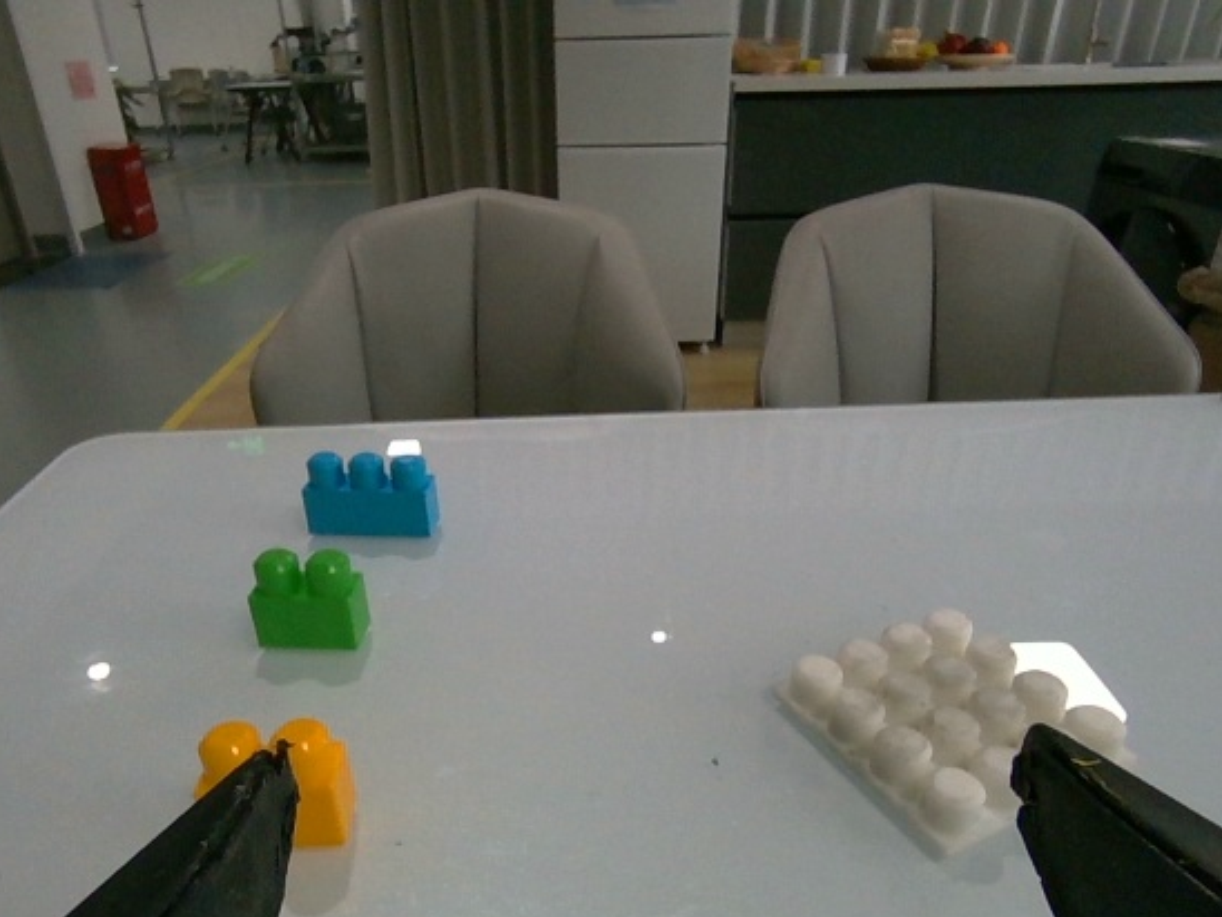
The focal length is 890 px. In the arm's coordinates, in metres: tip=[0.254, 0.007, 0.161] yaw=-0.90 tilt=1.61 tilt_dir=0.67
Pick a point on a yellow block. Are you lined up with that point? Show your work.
Yellow block: pixel (324, 799)
Going straight down, the gripper lands: below the picture
Gap right in the picture ≈ -0.107 m
Gap up in the picture ≈ 0.223 m
Picture right, in the arm's axes = (cos(yaw), sin(yaw)) = (cos(-0.90), sin(-0.90)) = (0.622, -0.783)
Picture up, in the arm's axes = (-sin(yaw), cos(yaw)) = (0.783, 0.622)
Move = gap right × picture right + gap up × picture up = -0.107 × (0.622, -0.783) + 0.223 × (0.783, 0.622) = (0.108, 0.222) m
Target = tip + move = (0.254, 0.007) + (0.108, 0.222) = (0.362, 0.229) m
Distance to move = √(0.108² + 0.222²) = 0.247 m
Lined up (within 0.02 m)? 0.247 ≥ 0.02, so no
